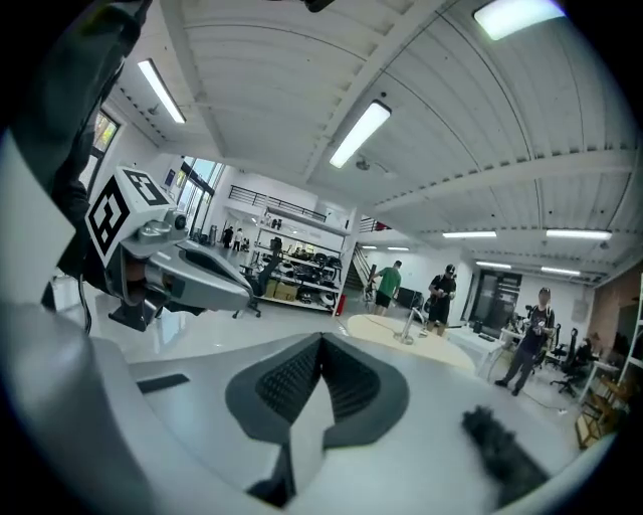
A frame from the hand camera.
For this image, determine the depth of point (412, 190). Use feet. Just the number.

8.5

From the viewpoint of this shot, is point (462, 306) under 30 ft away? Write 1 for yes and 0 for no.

1

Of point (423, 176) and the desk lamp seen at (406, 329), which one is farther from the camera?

point (423, 176)

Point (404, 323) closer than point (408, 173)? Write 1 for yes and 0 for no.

1

